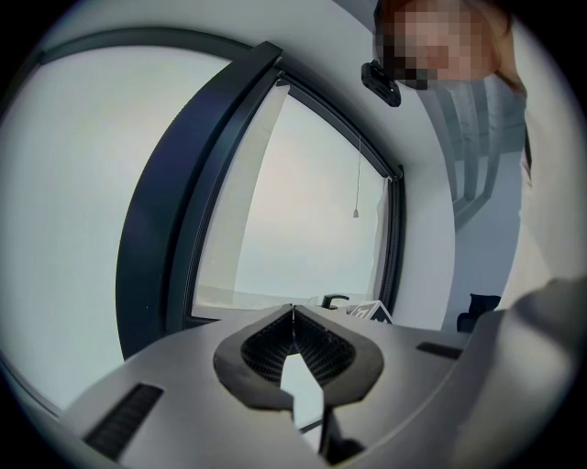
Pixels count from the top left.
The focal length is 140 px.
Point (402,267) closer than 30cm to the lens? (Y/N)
N
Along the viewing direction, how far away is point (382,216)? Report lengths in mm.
676mm
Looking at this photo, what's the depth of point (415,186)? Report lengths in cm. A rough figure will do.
60cm
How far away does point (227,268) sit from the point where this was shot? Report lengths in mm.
301mm
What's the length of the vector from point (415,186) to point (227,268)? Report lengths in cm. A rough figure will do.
97cm
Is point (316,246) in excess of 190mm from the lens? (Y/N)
Y
